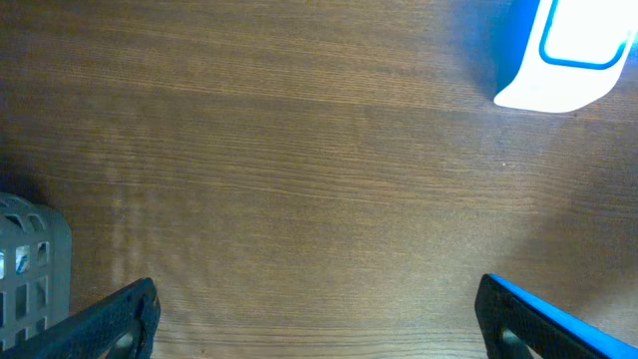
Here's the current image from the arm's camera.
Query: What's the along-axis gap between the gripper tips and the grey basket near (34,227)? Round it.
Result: 7 inches along the approach axis.
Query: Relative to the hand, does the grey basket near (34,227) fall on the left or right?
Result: Pretty sure it's left.
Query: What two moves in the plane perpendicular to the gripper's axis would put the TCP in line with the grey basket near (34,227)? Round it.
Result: The gripper should go 10 inches to the left and 4 inches down.
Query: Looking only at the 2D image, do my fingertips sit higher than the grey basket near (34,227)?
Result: No.
